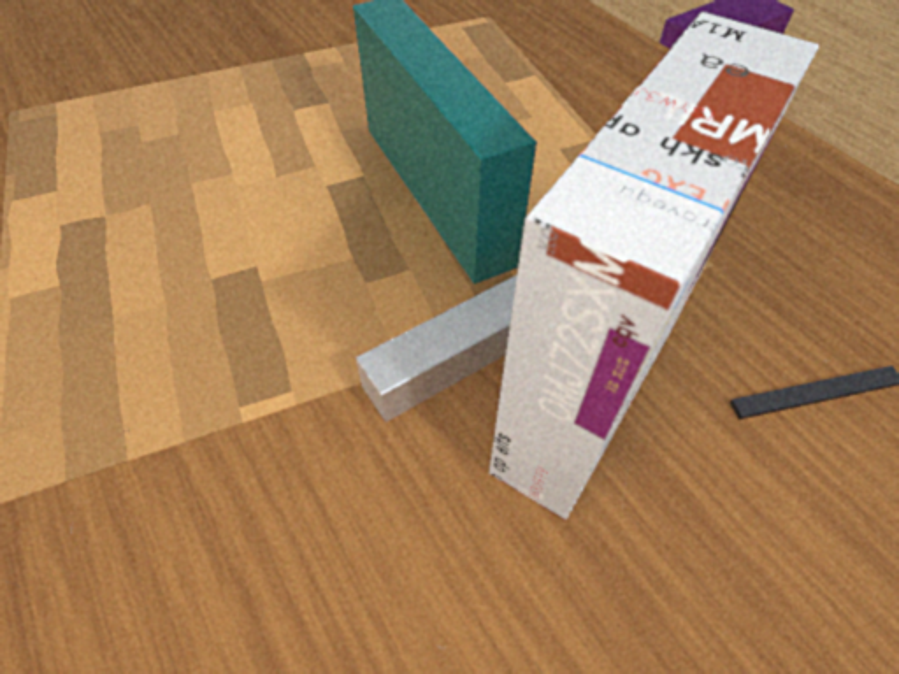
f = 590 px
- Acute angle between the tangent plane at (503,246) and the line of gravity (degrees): 0°
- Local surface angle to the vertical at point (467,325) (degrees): 90°
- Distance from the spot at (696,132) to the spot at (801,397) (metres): 0.202 metres
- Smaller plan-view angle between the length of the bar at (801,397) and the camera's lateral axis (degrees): 13°
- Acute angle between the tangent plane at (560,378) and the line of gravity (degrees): 0°
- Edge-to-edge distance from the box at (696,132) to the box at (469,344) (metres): 0.016 metres
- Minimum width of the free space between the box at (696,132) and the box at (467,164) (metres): 0.056 metres
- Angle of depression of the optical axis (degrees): 54°
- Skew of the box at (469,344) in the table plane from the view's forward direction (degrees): 57°
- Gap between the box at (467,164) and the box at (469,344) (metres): 0.024 metres
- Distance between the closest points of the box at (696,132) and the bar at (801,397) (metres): 0.044 metres
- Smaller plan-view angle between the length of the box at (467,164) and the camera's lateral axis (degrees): 64°
